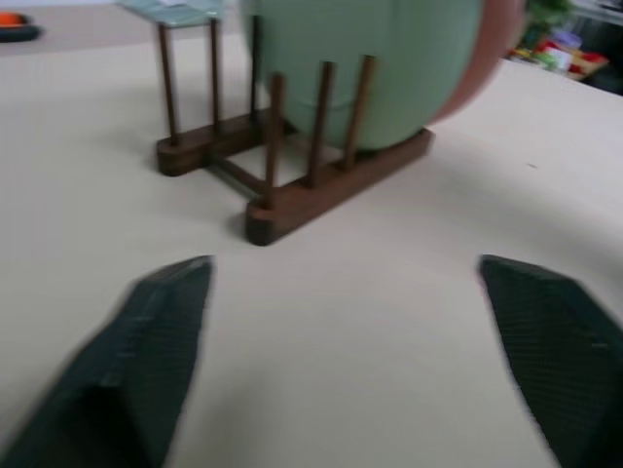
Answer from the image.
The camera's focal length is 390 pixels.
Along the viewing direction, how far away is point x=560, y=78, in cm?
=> 62.6
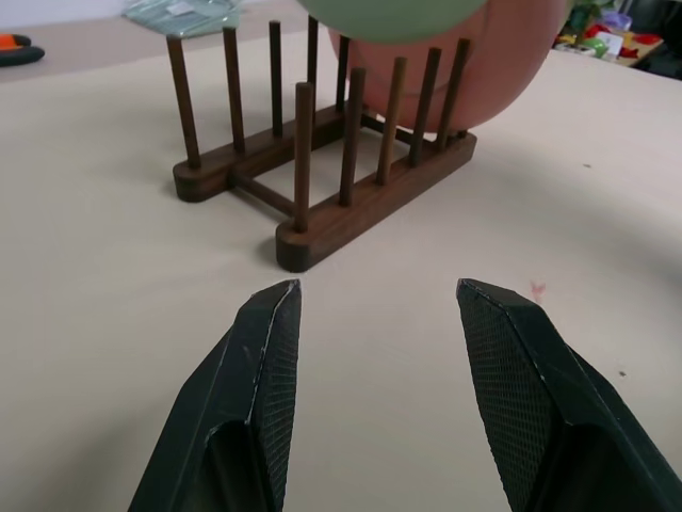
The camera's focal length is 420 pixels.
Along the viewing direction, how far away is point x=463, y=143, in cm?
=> 33.4
